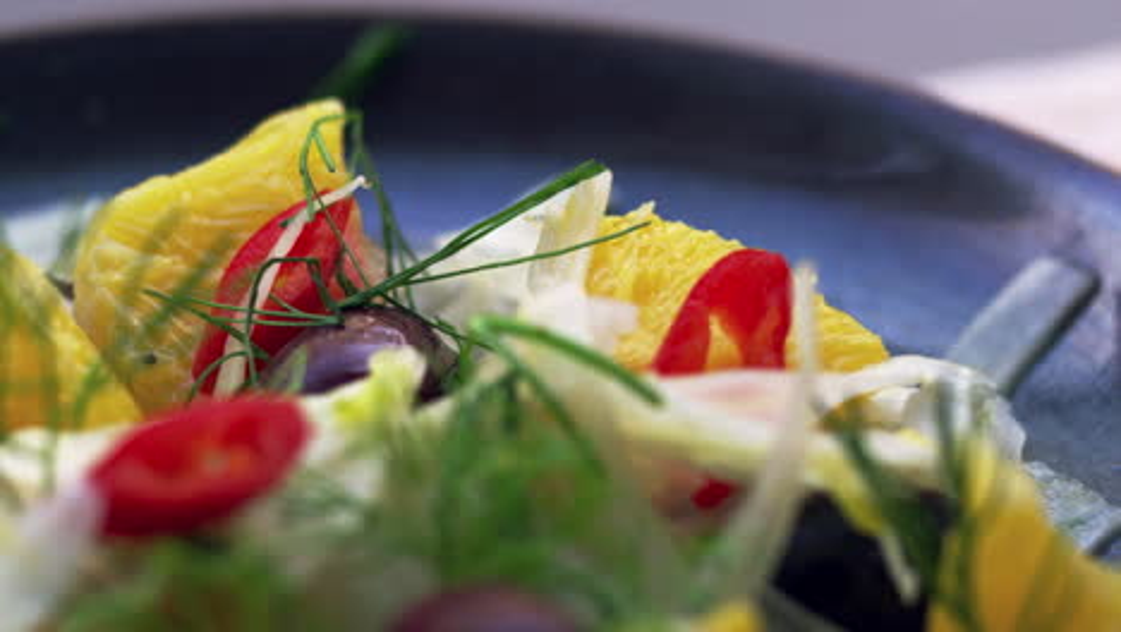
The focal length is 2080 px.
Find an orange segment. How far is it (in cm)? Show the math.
Location: (188, 245)
Edge pixels: (101, 348), (319, 101)
Span in the image = √((319 - 101)² + (348 - 101)²) = 329 px
Actual span ≈ 4.3 cm
Depth = focal length × actual span / span in the image = 2080 × 4.3 / 329 = 27.2 cm
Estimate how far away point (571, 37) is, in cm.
35.2
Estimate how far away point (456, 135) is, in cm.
34.3
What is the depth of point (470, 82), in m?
0.35
